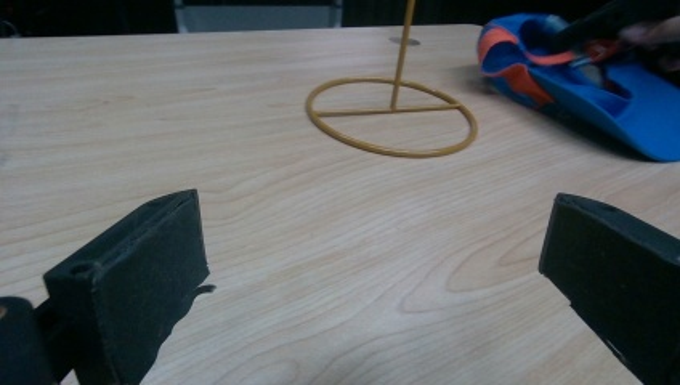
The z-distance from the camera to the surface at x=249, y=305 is 155 mm.
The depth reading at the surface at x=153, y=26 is 1427 mm.
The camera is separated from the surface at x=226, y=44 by 453 mm.
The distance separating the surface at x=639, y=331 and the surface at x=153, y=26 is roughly 1744 mm.
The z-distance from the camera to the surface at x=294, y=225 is 198 mm.
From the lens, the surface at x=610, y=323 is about 73 mm away.
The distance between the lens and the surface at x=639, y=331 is 67 mm.
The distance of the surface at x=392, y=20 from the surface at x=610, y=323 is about 2616 mm.
